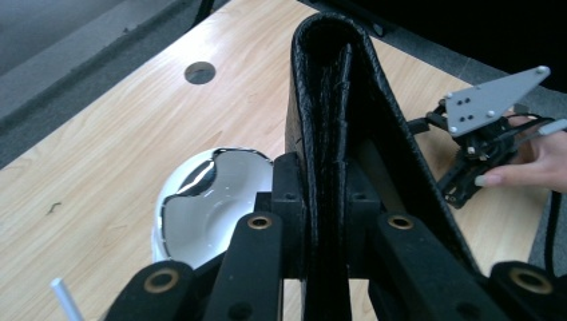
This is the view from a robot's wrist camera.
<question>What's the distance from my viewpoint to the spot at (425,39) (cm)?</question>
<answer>144.0 cm</answer>
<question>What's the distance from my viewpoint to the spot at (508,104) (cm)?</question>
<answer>26.8 cm</answer>
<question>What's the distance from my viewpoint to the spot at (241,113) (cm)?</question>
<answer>42.8 cm</answer>
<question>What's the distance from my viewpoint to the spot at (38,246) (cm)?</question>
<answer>33.2 cm</answer>
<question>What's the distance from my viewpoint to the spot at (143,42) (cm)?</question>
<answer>132.5 cm</answer>
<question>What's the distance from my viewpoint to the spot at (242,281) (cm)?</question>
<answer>5.5 cm</answer>
